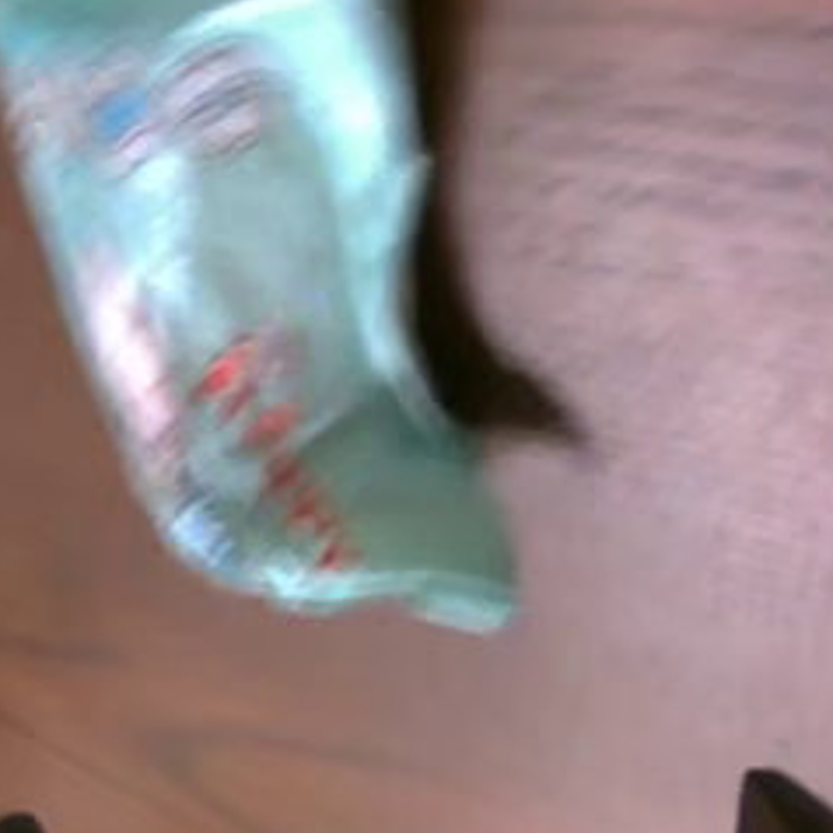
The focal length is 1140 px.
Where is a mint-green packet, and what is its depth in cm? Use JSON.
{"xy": [180, 19], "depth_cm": 13.3}
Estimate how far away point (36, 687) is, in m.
0.339
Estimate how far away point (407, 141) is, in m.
0.144
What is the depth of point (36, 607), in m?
0.305
